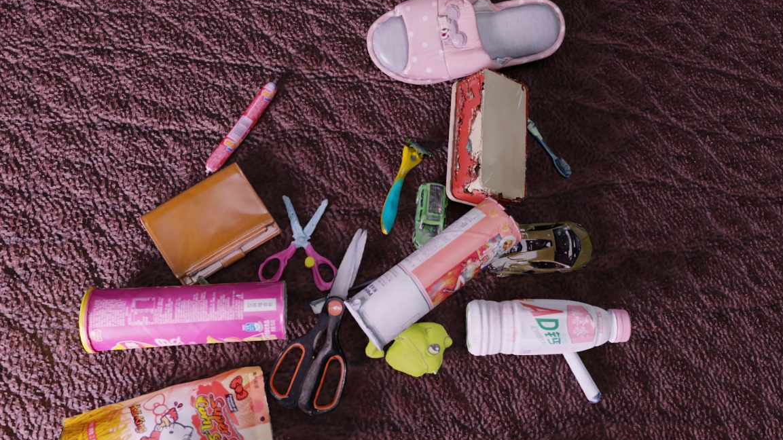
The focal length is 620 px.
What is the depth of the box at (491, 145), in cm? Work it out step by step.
Opposite edges: (484, 69), (482, 201)
Physical size across the line of sight ≈ 16.9 cm
Size in pixels = √((484 − 482)² + (201 − 69)²) = 132 px
Depth = focal length × physical size / size in pixels = 620 × 16.9 / 132 = 79.4 cm
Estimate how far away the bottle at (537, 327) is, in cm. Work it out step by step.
Opposite edges: (465, 327), (630, 327)
Physical size across the line of sight ≈ 20.2 cm
Size in pixels = 630 − 465 = 165 px
Depth = focal length × physical size / size in pixels = 620 × 20.2 / 165 = 75.9 cm
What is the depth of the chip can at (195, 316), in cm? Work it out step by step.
Opposite edges: (78, 320), (286, 313)
Physical size across the line of sight ≈ 23.5 cm
Size in pixels = √((286 − 78)² + (320 − 313)²) = 208 px
Depth = focal length × physical size / size in pixels = 620 × 23.5 / 208 = 70.0 cm
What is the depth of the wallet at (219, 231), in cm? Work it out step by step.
Opposite edges: (161, 255), (258, 196)
Physical size across the line of sight ≈ 13.6 cm
Size in pixels = √((258 − 161)² + (255 − 196)²) = 114 px
Depth = focal length × physical size / size in pixels = 620 × 13.6 / 114 = 74.0 cm
